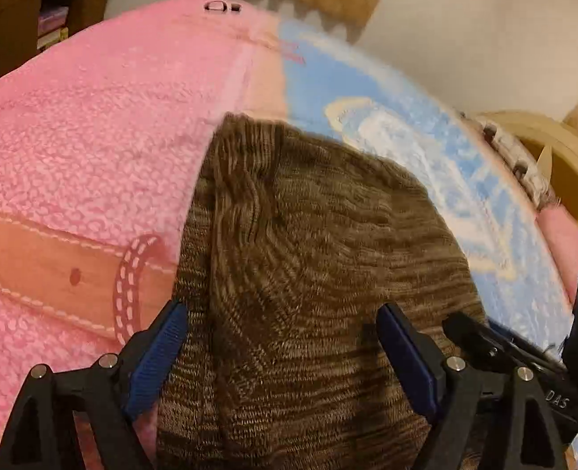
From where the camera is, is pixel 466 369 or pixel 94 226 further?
pixel 94 226

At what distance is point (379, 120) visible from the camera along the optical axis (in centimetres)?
35.7

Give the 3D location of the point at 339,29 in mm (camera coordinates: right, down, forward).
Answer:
(357, -1393, 1447)

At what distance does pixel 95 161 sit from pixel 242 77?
0.622 ft

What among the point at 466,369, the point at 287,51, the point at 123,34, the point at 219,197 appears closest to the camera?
the point at 466,369

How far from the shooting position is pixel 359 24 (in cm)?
137.7

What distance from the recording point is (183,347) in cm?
9.0

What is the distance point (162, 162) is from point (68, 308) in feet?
0.31

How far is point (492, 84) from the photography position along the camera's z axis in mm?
1314

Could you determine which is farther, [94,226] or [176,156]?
[176,156]

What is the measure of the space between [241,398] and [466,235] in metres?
0.29

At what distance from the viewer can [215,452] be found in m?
0.07

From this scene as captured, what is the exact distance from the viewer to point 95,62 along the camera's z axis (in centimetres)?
17.1

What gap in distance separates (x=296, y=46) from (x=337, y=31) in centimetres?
143.3

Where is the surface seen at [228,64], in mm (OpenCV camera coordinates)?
(-66, -191, 258)

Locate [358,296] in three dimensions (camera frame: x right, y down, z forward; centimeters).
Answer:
(3.4, 3.0, 12.7)

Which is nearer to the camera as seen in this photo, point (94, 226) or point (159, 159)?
point (94, 226)

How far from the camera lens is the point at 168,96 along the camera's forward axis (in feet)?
0.58

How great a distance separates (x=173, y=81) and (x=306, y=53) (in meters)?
0.38

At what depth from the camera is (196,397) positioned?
8.1 centimetres

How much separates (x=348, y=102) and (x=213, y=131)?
0.25 metres

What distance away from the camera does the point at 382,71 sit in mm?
743

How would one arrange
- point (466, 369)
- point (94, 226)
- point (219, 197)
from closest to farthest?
point (466, 369)
point (94, 226)
point (219, 197)
